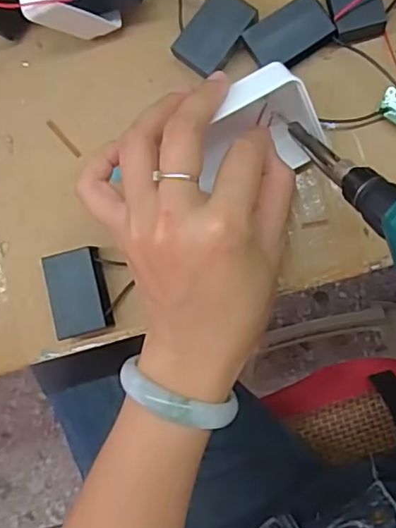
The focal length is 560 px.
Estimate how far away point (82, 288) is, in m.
0.314
